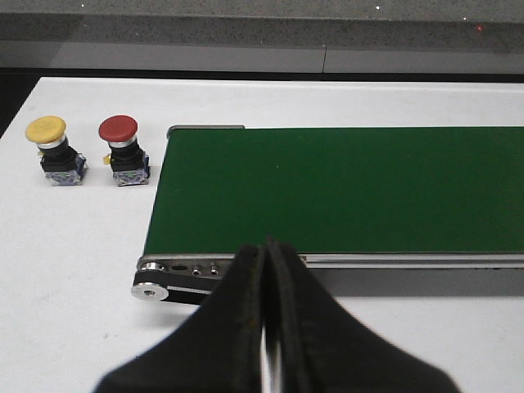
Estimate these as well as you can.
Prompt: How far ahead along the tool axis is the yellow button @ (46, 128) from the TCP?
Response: 303 mm

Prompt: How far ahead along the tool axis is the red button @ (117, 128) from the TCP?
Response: 303 mm

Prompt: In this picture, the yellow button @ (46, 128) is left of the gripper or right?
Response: left

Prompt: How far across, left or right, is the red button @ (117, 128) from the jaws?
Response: 141 mm to the left

